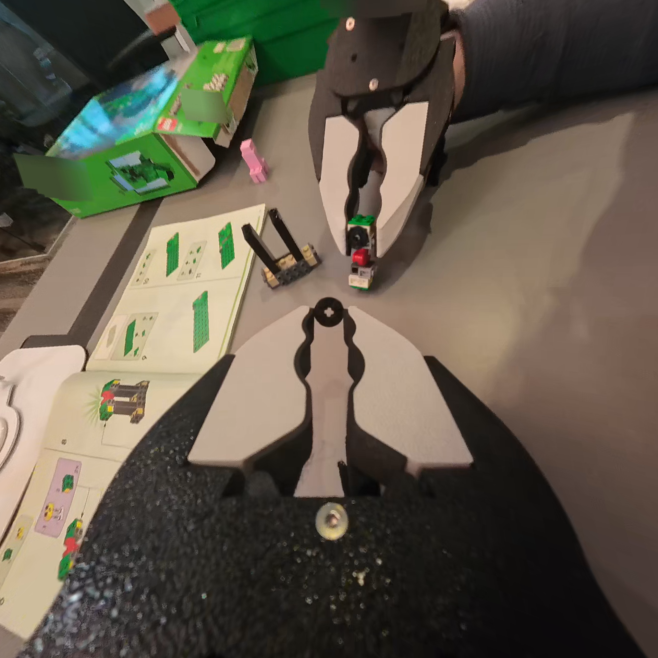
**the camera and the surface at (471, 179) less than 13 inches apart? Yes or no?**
Yes

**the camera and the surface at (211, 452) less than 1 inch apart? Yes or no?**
No

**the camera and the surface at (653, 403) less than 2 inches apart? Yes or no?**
No

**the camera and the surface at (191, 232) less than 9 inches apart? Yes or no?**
No

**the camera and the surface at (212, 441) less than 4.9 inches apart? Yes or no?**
Yes

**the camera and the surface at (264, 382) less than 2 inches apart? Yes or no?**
No

